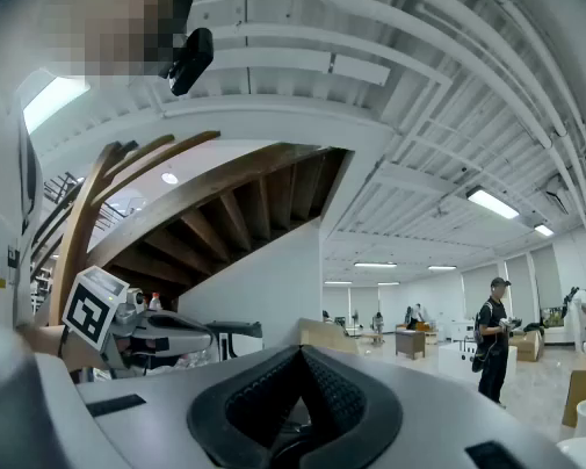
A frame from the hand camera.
[request] camera to the surface at (357, 188) distance pls
A) 2983 mm
B) 1606 mm
[reply] B
[request] camera to the surface at (146, 226) distance pls
A) 271 mm
B) 484 mm
C) 865 mm
D) 1544 mm
[reply] C
[request] camera to the surface at (369, 148) distance pls
A) 1148 mm
B) 569 mm
[reply] A
[request] camera to the surface at (187, 150) distance pls
A) 1058 mm
B) 2137 mm
[reply] A
